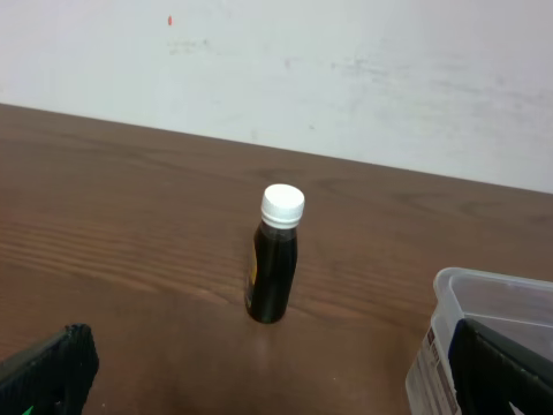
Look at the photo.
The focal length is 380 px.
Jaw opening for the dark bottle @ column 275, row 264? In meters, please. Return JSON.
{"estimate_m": 0.034}
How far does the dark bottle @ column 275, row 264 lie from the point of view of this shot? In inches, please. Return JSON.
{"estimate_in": 10.9}
